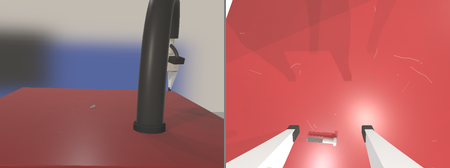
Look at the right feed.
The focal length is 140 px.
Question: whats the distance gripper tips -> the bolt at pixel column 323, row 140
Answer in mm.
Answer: 75 mm.

